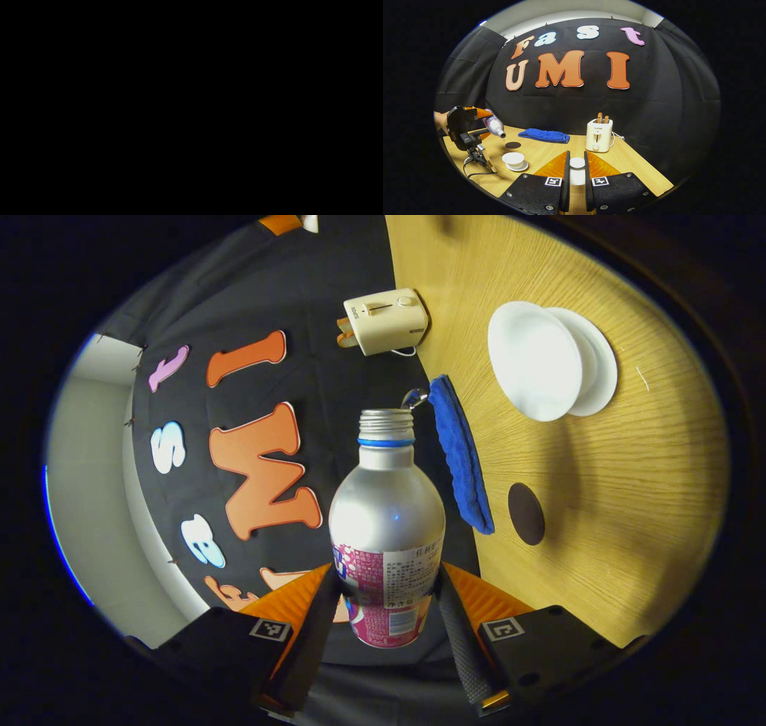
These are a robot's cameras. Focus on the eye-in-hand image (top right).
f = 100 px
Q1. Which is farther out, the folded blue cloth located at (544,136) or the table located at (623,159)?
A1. folded blue cloth

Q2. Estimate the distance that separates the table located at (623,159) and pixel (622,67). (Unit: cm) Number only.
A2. 58

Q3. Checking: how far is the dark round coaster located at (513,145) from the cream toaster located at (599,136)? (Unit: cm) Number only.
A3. 47

